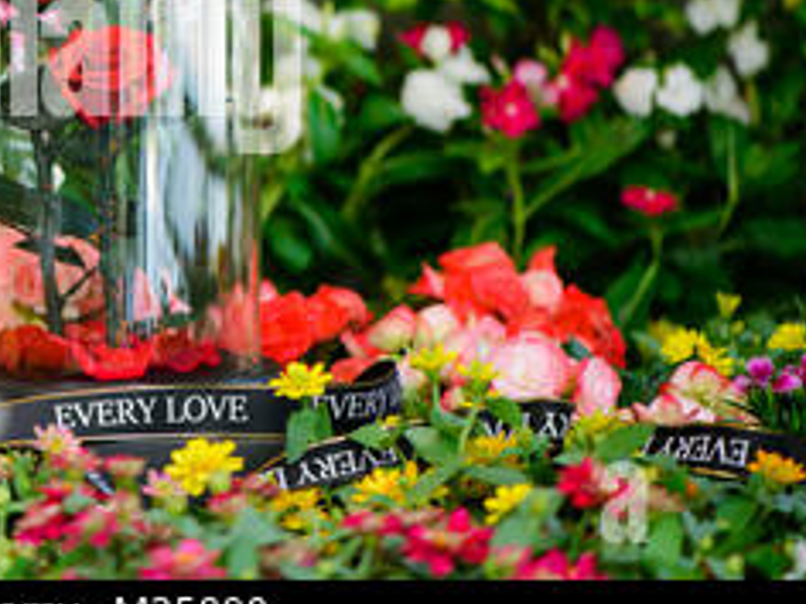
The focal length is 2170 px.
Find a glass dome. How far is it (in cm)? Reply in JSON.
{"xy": [100, 69], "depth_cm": 94.9}
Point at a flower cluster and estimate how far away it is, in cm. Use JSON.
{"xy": [500, 332], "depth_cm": 98.6}
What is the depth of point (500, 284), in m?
1.036
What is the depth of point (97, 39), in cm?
95.3
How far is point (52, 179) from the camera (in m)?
0.961
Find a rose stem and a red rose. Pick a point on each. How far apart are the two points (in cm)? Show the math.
Rose stem: pixel (49, 233), depth ≈ 96.0 cm
Red rose: pixel (110, 73), depth ≈ 95.2 cm
Difference across the image ≈ 7.6 cm
Depth difference = 96.0 - 95.2 = 0.8 cm
Total distance = √(difference across the image² + depth difference²) = √(7.6² + 0.8²) = 7.6 cm
